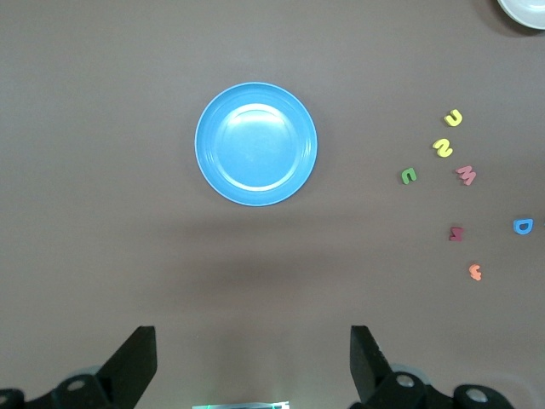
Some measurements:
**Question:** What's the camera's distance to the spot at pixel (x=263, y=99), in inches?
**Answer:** Roughly 20.9 in from the viewpoint.

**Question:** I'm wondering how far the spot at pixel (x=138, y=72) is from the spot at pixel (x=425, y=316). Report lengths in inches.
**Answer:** Somewhere around 26.5 in.

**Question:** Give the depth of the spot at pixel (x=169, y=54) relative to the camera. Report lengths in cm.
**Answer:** Its depth is about 52.0 cm.

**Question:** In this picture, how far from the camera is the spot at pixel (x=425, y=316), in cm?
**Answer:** Roughly 63.5 cm.

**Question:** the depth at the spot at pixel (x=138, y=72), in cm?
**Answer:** 52.3 cm, roughly.

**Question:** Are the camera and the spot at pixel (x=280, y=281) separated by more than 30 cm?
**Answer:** Yes.

